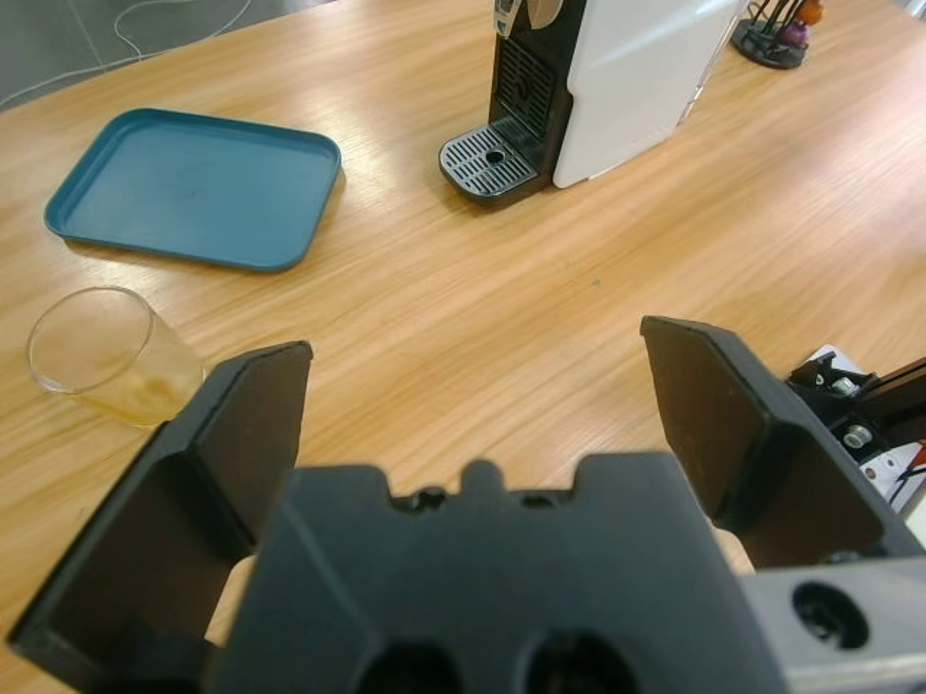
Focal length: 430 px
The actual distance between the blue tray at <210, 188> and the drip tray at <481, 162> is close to 26.0 cm.
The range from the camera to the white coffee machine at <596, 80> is 34.1 cm.
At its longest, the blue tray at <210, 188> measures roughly 24.0 cm.
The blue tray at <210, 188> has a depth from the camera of 40.8 cm.
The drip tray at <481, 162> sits 41.8 cm from the camera.
